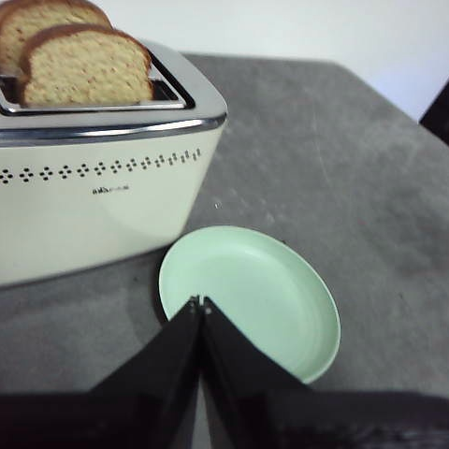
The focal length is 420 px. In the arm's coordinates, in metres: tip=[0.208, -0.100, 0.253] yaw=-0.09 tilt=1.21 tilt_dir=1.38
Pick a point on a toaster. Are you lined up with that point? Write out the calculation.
Toaster: pixel (61, 201)
Going straight down, the gripper lands: below the picture
Error right in the picture ≈ -0.078 m
Error up in the picture ≈ 0.181 m
Picture right, in the arm's axes = (cos(yaw), sin(yaw)) = (cos(-0.09), sin(-0.09)) = (0.996, -0.090)
Picture up, in the arm's axes = (-sin(yaw), cos(yaw)) = (0.090, 0.996)
Move = error right · picture right + error up · picture up = -0.078 · (0.996, -0.090) + 0.181 · (0.090, 0.996) = (-0.061, 0.187) m
Target = tip + move = (0.208, -0.100) + (-0.061, 0.187) = (0.147, 0.087) m
Length of the move = √((-0.061)² + 0.187²) = 0.197 m
Lined up (within 0.02 m)? 0.197 ≥ 0.02, so no
